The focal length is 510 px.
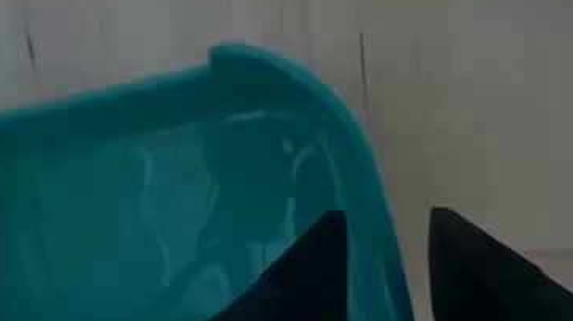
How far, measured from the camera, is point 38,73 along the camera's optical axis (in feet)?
0.533

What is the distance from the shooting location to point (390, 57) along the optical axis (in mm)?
141

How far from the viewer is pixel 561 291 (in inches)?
2.64

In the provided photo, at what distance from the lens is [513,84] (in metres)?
0.136

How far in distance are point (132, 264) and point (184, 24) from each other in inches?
2.91

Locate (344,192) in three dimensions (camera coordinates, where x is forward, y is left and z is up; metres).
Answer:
(0.146, -0.017, -0.009)

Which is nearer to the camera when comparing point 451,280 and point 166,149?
point 451,280

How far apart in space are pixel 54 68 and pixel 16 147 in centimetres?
2.7

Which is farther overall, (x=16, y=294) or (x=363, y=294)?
(x=16, y=294)

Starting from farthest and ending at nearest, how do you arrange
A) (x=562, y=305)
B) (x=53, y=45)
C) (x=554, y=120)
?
1. (x=53, y=45)
2. (x=554, y=120)
3. (x=562, y=305)

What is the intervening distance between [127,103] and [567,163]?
0.125 m

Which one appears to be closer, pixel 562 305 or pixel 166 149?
pixel 562 305

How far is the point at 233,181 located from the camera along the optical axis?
15.2 centimetres

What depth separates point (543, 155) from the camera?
0.450 feet

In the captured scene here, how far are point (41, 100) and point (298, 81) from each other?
0.267ft

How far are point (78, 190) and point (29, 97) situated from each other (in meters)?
0.033

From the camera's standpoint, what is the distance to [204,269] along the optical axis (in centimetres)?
15.7

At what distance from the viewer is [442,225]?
0.312 feet

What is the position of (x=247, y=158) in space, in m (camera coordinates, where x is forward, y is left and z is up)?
(0.151, 0.011, 0.001)

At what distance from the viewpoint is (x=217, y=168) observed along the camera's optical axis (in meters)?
0.153

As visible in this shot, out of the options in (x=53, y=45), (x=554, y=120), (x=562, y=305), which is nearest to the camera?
(x=562, y=305)

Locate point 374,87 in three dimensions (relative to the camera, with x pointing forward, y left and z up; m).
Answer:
(0.143, -0.025, 0.021)

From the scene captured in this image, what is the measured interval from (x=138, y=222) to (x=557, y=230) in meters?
0.122
